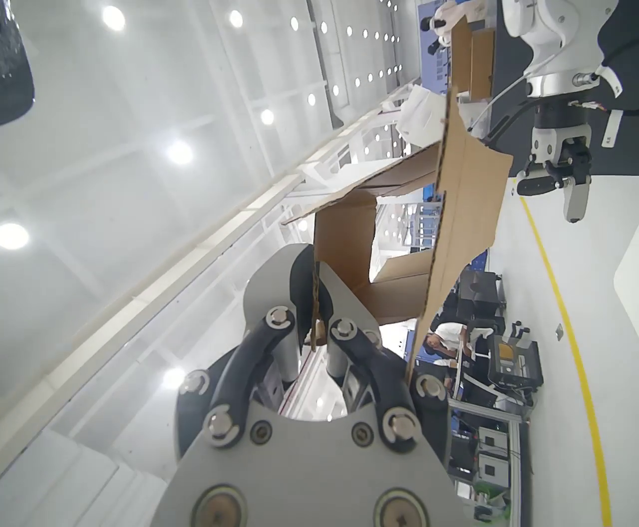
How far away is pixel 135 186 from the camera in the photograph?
4.99m

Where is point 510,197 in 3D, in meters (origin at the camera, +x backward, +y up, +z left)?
(-3.916, 1.180, -3.394)

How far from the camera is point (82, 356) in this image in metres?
3.99

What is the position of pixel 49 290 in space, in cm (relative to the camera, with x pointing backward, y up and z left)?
(-412.8, -43.7, 491.1)

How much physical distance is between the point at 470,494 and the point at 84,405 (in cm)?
645.6

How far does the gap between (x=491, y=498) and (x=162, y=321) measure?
244.12 inches

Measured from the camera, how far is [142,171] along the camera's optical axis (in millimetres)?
5049

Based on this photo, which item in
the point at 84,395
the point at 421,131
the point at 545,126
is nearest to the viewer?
the point at 545,126

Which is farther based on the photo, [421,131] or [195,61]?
[195,61]

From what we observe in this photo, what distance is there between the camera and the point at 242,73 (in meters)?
6.15

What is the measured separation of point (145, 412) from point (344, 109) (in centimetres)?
1193.9

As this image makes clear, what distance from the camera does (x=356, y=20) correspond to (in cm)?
788.9

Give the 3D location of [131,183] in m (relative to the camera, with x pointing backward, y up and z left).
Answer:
(-4.922, 1.784, 3.866)

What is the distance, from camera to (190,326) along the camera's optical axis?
6.03 m

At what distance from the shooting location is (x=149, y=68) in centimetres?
467.8

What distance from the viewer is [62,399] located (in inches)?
140.73

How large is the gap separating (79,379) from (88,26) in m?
6.26

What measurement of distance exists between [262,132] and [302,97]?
2.38 m

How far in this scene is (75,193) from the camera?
421.9 centimetres

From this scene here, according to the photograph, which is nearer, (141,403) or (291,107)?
(141,403)

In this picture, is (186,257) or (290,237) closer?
(186,257)

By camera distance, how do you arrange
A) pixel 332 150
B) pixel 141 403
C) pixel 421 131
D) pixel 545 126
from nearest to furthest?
pixel 545 126 < pixel 421 131 < pixel 141 403 < pixel 332 150

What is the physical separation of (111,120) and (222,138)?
8.159 ft
